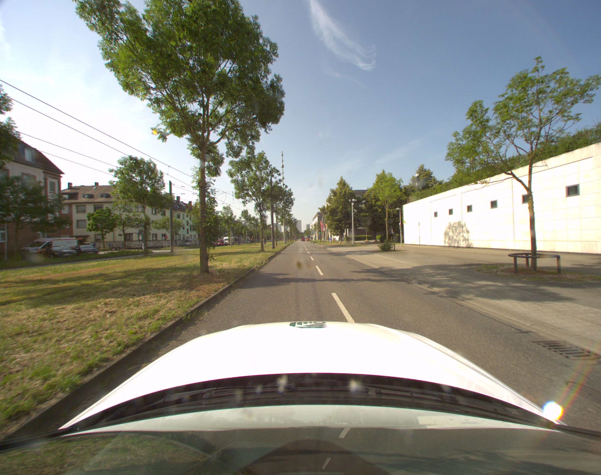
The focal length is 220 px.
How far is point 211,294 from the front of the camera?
5575mm

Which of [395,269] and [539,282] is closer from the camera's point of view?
[539,282]

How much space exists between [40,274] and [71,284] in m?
5.33

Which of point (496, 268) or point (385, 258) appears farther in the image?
point (385, 258)

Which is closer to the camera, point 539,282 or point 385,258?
point 539,282

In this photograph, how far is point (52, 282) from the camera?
8018mm

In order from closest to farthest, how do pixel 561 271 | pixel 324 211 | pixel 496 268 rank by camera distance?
pixel 561 271
pixel 496 268
pixel 324 211

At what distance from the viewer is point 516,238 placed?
15.4 m

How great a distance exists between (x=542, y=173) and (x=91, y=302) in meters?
21.6

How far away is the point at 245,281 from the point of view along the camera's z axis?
7869mm

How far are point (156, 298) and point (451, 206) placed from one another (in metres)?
24.7

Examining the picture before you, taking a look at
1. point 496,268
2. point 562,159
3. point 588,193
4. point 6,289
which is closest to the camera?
point 6,289

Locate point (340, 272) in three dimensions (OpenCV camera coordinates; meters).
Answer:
(1.57, 1.54, 9.74)

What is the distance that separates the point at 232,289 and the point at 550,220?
18.1m

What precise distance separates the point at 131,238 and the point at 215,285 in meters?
54.9

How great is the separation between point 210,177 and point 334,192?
3263 cm

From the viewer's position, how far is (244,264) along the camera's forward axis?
1115cm

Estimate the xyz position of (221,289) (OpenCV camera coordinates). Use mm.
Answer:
(-2236, 1424, 6054)

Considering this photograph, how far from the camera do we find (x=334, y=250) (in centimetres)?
2568

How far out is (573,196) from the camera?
12.1m

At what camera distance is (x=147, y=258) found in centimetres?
1833

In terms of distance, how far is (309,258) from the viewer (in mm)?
15912

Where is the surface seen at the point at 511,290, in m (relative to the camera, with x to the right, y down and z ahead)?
(5.28, 1.38, 5.74)
